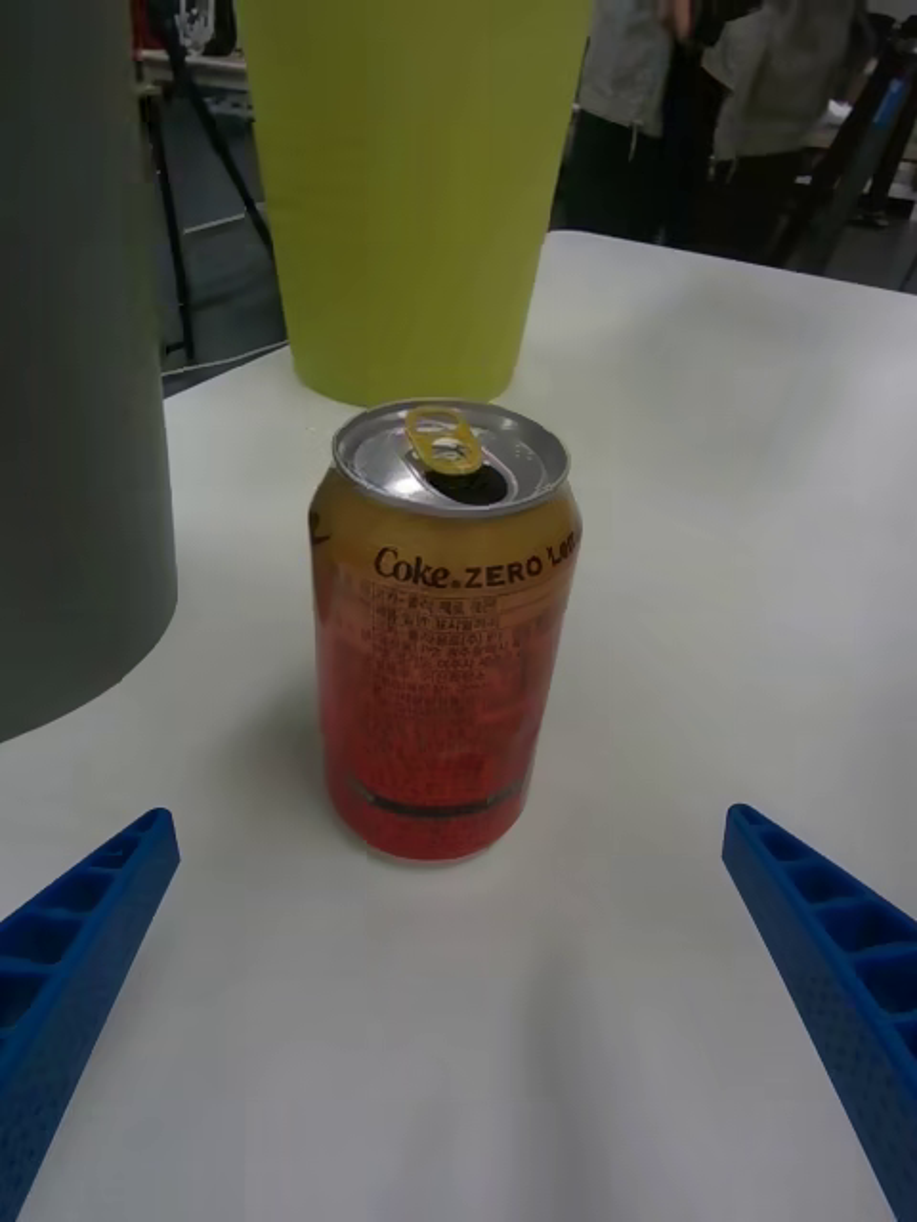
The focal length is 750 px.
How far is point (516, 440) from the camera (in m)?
0.181
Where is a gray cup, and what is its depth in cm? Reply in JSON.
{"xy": [77, 363], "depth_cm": 21.2}
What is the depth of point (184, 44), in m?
2.360
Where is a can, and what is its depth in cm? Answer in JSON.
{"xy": [442, 629], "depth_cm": 16.8}
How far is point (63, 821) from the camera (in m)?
0.237
